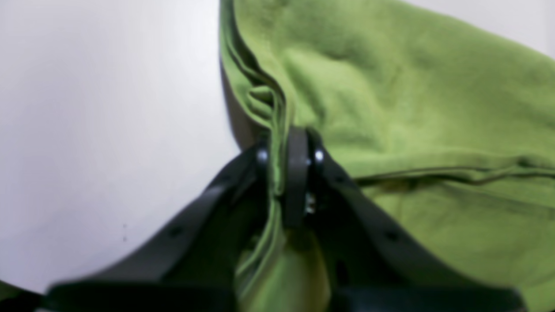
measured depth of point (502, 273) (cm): 13.8
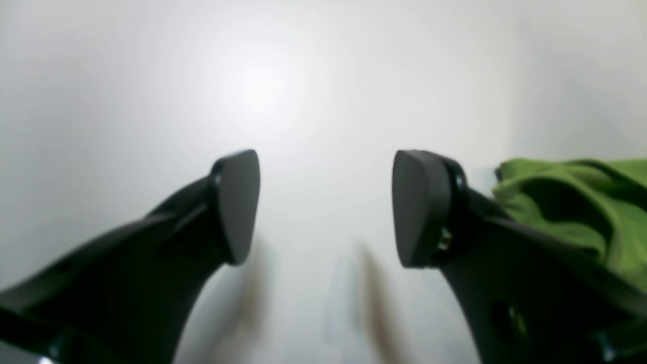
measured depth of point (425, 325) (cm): 16.7
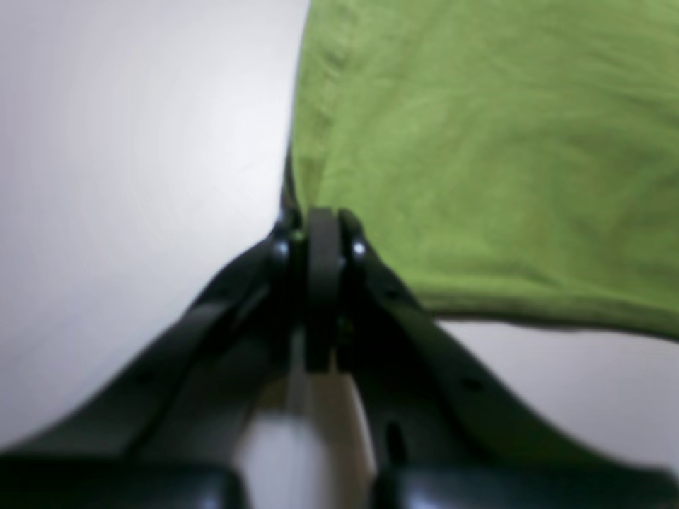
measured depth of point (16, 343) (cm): 10.7
